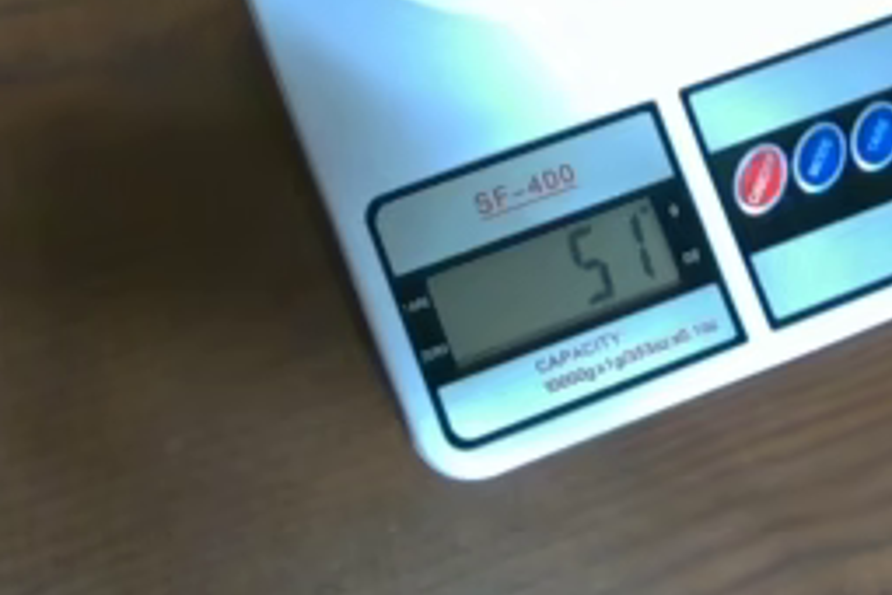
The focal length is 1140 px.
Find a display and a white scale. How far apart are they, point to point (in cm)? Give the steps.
Display: pixel (578, 271), depth ≈ 23.9 cm
White scale: pixel (669, 148), depth ≈ 24.5 cm
Gap across the image ≈ 3.3 cm
Depth gap = 24.5 − 23.9 = 0.6 cm
Distance = √(gap across the image² + depth gap²) = √(3.3² + 0.6²) = 3.4 cm
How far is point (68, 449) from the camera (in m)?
0.24
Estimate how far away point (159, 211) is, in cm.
25.6
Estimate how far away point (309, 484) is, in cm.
24.4
